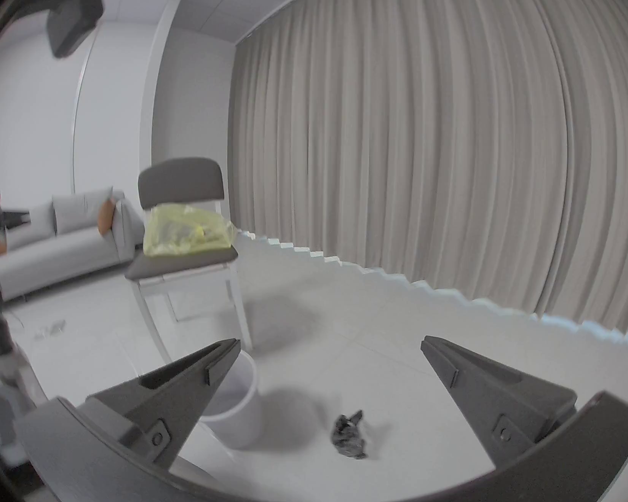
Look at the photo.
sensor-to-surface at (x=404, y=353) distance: 0.734m
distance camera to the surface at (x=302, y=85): 1.526m
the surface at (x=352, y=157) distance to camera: 1.398m
